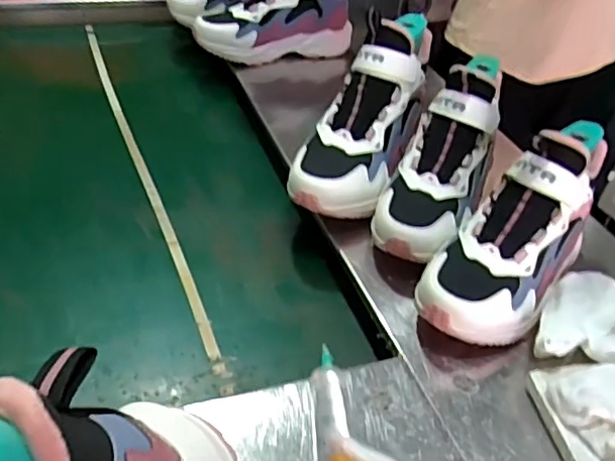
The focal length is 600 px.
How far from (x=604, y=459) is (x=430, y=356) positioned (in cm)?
13.9

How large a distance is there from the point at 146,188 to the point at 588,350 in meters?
0.465

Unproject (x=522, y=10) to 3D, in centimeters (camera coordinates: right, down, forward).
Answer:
(31.4, -32.2, 90.6)

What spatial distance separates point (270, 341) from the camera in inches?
20.74

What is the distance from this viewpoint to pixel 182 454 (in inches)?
10.05

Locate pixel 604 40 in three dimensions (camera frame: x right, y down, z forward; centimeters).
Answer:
(46.0, -29.4, 96.3)

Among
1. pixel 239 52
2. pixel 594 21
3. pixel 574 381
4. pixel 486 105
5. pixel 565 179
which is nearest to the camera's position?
pixel 574 381

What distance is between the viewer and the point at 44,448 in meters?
0.191

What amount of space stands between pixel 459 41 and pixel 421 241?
1.895ft

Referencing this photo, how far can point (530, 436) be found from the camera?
1.455 feet

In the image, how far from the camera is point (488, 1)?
0.950 meters

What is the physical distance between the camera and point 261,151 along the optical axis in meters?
0.763

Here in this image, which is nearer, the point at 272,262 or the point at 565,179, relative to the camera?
the point at 565,179

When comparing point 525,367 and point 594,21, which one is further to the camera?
point 594,21

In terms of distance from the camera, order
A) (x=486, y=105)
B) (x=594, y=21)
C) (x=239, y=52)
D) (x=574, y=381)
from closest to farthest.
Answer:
(x=574, y=381) < (x=486, y=105) < (x=239, y=52) < (x=594, y=21)

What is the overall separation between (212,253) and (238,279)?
0.140ft

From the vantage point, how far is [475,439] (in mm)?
433

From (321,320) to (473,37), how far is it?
62.1 centimetres

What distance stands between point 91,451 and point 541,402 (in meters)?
0.356

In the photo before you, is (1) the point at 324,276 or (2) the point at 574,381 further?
(1) the point at 324,276

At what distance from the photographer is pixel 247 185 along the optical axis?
2.307ft

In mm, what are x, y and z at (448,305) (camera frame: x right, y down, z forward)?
(108, 58, 464)

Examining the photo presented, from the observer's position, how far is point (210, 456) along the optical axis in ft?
0.856
